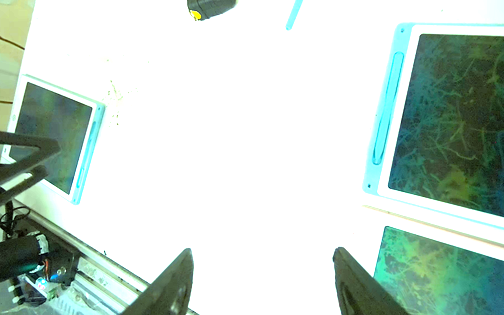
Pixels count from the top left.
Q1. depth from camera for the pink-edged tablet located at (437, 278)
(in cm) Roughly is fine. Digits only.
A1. 19

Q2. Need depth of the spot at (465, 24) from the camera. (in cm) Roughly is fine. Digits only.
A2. 19

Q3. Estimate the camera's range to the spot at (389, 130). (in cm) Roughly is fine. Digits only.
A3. 21

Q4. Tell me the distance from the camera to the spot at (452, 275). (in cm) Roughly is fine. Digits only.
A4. 19

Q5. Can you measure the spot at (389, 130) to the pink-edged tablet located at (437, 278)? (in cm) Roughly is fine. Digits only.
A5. 15

